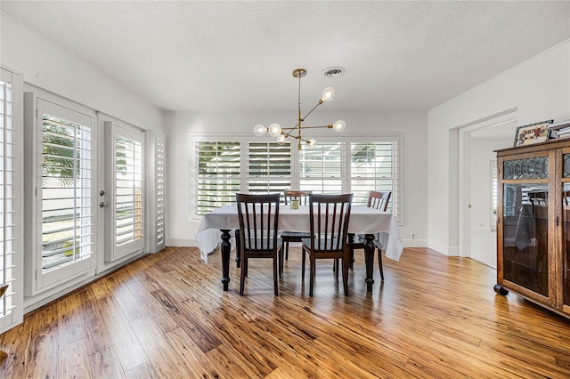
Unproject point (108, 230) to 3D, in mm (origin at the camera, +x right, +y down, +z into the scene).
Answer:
(-2213, 519, 3178)

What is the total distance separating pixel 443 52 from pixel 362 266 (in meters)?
2.64

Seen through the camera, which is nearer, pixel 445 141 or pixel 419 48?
pixel 419 48

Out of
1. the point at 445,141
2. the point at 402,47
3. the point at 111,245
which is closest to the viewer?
the point at 402,47

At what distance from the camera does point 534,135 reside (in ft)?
8.29

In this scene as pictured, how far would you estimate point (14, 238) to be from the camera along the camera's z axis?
1.99 m

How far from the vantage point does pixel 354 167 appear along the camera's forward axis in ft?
15.3

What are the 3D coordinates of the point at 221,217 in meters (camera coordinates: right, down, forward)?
(-0.65, 0.29, 2.61)

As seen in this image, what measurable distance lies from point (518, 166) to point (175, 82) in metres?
3.95

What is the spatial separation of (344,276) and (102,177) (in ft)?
10.00

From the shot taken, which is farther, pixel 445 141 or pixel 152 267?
pixel 445 141

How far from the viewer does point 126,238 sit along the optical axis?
11.5 ft

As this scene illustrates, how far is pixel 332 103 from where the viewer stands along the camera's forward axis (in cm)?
416

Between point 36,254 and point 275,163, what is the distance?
331 centimetres

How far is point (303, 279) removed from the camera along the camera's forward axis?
295 centimetres

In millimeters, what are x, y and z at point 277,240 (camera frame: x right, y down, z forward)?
(-78, 531, 2631)

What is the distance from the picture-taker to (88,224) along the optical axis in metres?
2.84

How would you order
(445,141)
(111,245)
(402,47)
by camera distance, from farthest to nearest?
(445,141)
(111,245)
(402,47)

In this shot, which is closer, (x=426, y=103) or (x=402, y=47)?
(x=402, y=47)

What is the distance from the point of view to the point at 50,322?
6.76 feet

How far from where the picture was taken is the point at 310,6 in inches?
74.7

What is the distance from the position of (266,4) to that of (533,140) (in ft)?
9.32

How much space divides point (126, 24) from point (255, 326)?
8.84 ft
